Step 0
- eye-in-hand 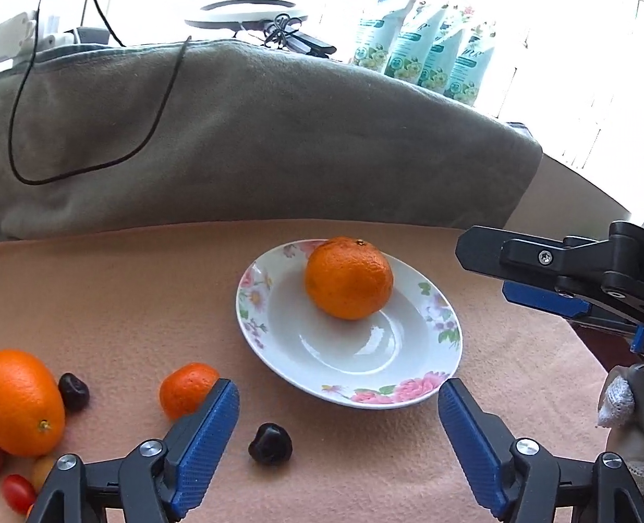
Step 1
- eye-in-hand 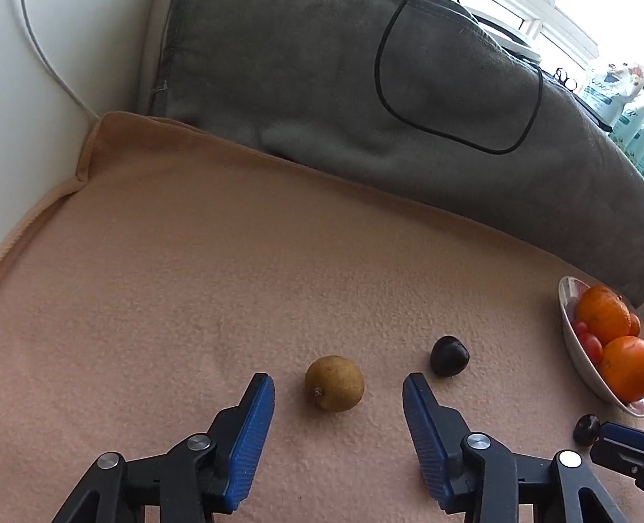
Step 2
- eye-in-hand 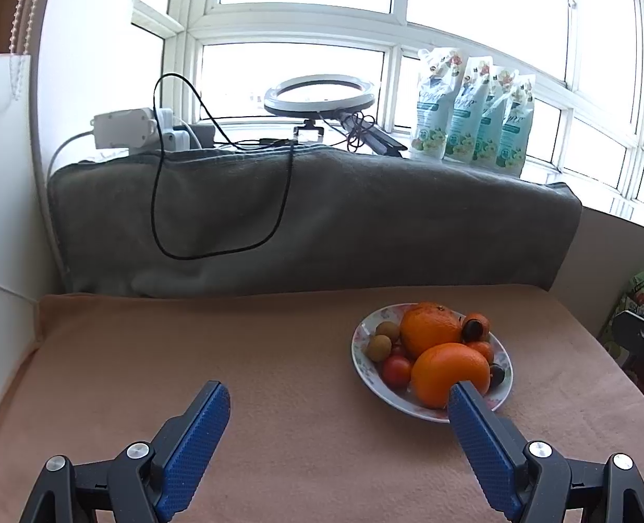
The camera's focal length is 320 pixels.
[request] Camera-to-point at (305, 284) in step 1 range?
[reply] 20 centimeters
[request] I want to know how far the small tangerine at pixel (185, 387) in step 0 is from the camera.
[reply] 16 centimeters
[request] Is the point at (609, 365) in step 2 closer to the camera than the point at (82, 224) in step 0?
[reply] Nope
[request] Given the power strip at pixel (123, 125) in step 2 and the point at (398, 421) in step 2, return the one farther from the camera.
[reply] The power strip at pixel (123, 125) in step 2
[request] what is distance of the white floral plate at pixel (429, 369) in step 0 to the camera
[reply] 22 centimeters
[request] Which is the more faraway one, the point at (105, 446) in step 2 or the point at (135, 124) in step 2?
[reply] The point at (135, 124) in step 2
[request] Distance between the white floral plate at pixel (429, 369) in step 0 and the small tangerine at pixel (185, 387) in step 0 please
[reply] 17 centimeters
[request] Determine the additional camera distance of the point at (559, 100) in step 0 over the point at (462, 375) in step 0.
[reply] 98 centimeters
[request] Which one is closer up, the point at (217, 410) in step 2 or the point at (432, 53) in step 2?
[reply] The point at (217, 410) in step 2
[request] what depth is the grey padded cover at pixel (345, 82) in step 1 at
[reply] 24 centimeters
